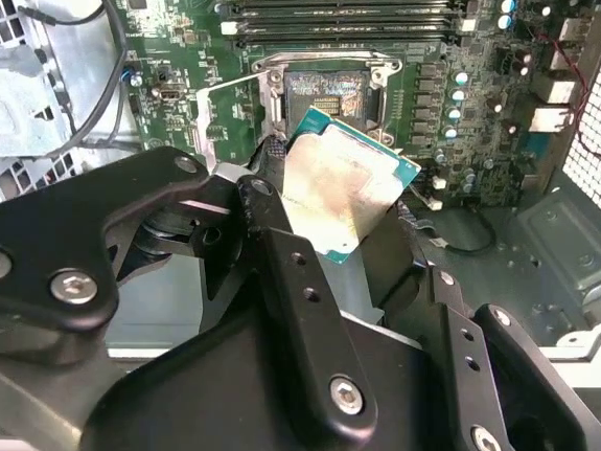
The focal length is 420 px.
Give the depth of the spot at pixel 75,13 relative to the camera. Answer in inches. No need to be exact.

Around 11 inches

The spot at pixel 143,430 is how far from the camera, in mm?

Around 53 millimetres

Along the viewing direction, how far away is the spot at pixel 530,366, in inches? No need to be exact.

Around 4 inches

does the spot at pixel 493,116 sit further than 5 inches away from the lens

Yes

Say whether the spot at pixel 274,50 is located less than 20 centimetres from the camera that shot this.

No

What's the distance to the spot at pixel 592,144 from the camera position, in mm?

Around 253 millimetres

